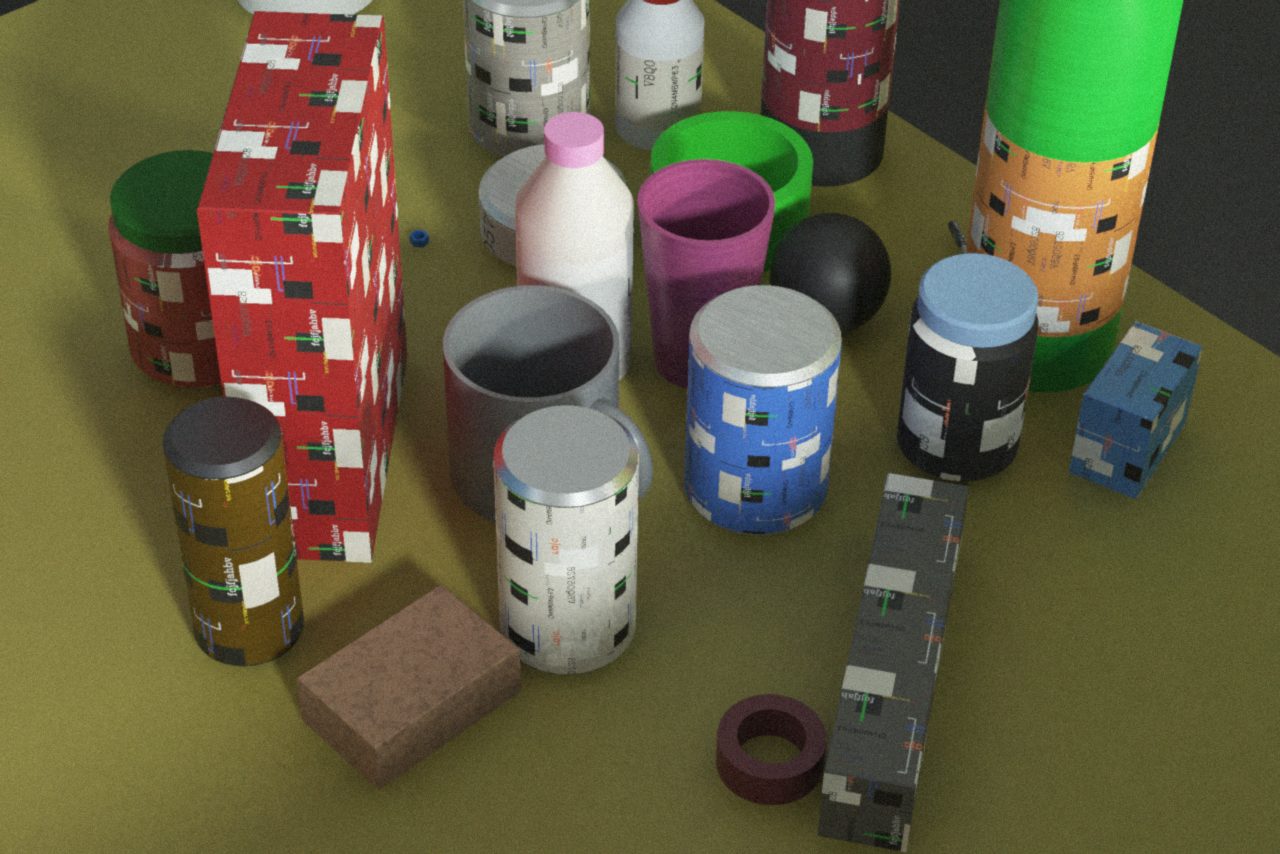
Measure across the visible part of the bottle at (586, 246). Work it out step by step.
True size ≈ 6.0 cm
Edge pixels: (516, 246), (632, 246)
Size in the image = 632 - 516 = 116 px
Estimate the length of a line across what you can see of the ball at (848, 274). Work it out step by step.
True size ≈ 6.4 cm
Edge pixels: (786, 232), (884, 299)
Size in the image = sqrt((884 - 786)^2 + (299 - 232)^2) = 119 px
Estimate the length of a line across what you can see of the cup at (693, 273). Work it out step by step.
True size ≈ 6.1 cm
Edge pixels: (646, 278), (763, 266)
Size in the image = sqrt((763 - 646)^2 + (278 - 266)^2) = 118 px
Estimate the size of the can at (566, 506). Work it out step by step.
True size ≈ 13.2 cm
Edge pixels: (566, 405), (566, 674)
Size in the image = 674 - 405 = 269 px
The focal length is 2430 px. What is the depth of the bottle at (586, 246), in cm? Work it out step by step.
Distance = focal length * true size / size in the image = 2430 * 6.0 / 116 = 125.7 cm
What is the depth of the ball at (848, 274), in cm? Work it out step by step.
Distance = focal length * true size / size in the image = 2430 * 6.4 / 119 = 130.7 cm
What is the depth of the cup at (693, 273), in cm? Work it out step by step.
Distance = focal length * true size / size in the image = 2430 * 6.1 / 118 = 125.6 cm
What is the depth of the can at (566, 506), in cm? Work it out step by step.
Distance = focal length * true size / size in the image = 2430 * 13.2 / 269 = 119.2 cm
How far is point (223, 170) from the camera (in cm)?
108.3
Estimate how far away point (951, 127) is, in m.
2.50
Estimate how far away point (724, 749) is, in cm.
110.6
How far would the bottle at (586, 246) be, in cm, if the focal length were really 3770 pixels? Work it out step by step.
Distance = focal length * true size / size in the image = 3770 * 6.0 / 116 = 195.0 cm
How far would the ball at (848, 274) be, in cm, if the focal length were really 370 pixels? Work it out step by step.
Distance = focal length * true size / size in the image = 370 * 6.4 / 119 = 19.9 cm
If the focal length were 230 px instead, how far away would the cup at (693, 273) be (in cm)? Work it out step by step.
Distance = focal length * true size / size in the image = 230 * 6.1 / 118 = 11.9 cm
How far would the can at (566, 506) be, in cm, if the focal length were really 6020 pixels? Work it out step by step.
Distance = focal length * true size / size in the image = 6020 * 13.2 / 269 = 295.4 cm
